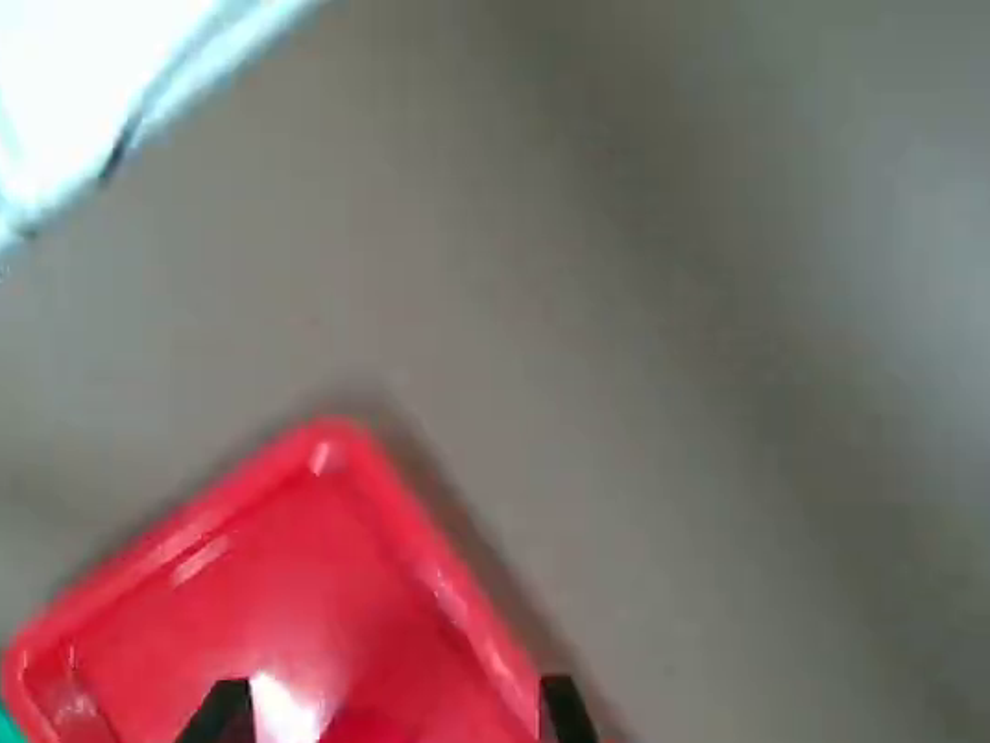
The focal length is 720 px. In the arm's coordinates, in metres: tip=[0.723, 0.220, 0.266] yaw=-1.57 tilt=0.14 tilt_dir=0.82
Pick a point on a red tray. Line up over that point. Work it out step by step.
Red tray: pixel (309, 581)
Where the gripper would land: (471, 531)
Gap right in the image: about -0.094 m
Gap up in the image: about -0.029 m
Image right, in the arm's axes = (cos(yaw), sin(yaw)) = (cos(-1.57), sin(-1.57)) = (0.001, -1.000)
Image up, in the arm's axes = (-sin(yaw), cos(yaw)) = (1.000, 0.001)
Move = gap right * image right + gap up * image up = -0.094 * (0.001, -1.000) + (-0.029) * (1.000, 0.001) = (-0.029, 0.094) m
New position = tip + move = (0.723, 0.220) + (-0.029, 0.094) = (0.694, 0.314) m
Distance to move = sqrt((-0.029)^2 + 0.094^2) = 0.098 m
Lined up before moving (within 0.02 m)? 0.098 >= 0.02, so no
